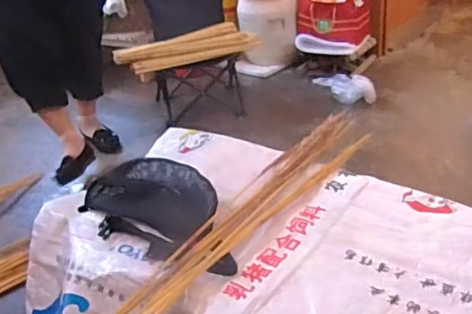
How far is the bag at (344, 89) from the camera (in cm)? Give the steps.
Endpoints: (314, 84), (373, 84)
Actual size ~ 21.5 cm
Size in the image = 373 - 314 = 59 px
Focal length ~ 530 px
Depth = focal length * actual size / size in the image = 530 * 21.5 / 59 = 193.1 cm
